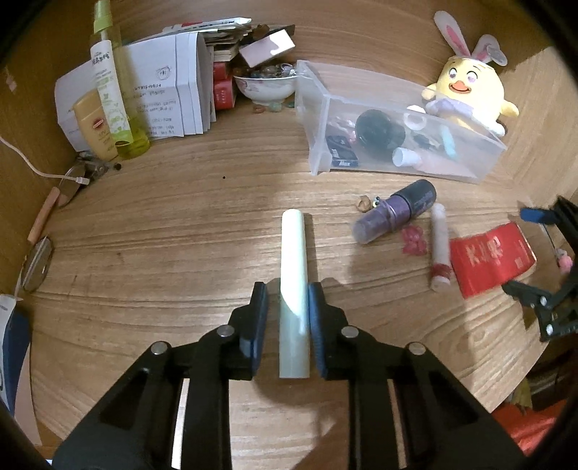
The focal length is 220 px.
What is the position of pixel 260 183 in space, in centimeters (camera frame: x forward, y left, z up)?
(19.0, 2.5, 4.4)

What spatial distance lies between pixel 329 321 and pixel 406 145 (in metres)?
0.179

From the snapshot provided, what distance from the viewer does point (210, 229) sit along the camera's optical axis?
0.158 meters

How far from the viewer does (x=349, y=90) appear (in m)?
0.264

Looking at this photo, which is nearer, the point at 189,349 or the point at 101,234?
the point at 189,349

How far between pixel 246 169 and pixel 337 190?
0.283 feet

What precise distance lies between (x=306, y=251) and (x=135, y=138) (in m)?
0.243

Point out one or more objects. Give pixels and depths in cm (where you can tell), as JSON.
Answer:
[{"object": "cable", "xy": [77, 179]}, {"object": "pale green tube", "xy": [294, 260], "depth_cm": 13.1}, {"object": "pink lip tube", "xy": [441, 245], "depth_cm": 14.4}, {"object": "clear plastic bin", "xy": [318, 119]}, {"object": "purple bottle", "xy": [394, 209], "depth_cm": 14.9}]

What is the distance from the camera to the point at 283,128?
0.253 meters

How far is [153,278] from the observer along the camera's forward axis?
0.131 meters

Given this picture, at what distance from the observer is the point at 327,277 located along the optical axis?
0.457 ft

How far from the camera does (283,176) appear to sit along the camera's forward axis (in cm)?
19.6

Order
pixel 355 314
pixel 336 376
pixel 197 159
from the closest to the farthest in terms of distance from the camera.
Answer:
pixel 336 376
pixel 355 314
pixel 197 159

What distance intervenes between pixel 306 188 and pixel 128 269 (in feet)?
0.526

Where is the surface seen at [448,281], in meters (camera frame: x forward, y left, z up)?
(0.124, -0.112, -0.034)

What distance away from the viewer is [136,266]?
13.5cm

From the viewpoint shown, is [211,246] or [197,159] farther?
[197,159]

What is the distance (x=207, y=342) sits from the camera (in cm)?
6.8
